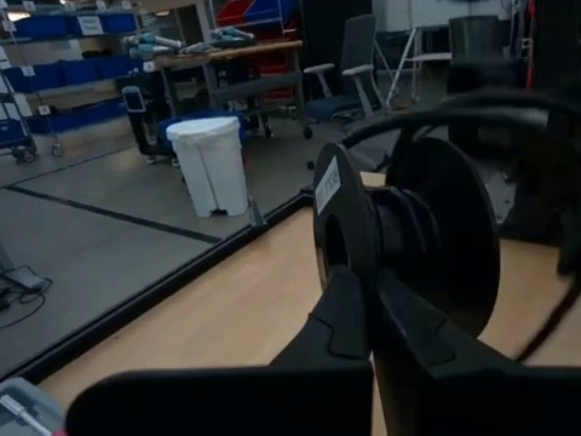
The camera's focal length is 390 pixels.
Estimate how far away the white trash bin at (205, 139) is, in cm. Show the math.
True size ~ 62.0 cm
Edges: (202, 118), (212, 212)
Apparent size = sqrt((212 - 202)**2 + (212 - 118)**2) = 95 px
Depth = focal length * true size / apparent size = 390 * 62.0 / 95 = 254.5 cm
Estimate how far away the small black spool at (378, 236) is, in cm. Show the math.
True size ~ 6.3 cm
Edges: (315, 236), (496, 236)
Apparent size = 496 - 315 = 181 px
Depth = focal length * true size / apparent size = 390 * 6.3 / 181 = 13.6 cm
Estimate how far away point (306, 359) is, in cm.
6.0
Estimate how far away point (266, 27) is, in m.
4.523
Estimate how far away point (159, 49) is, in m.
3.449
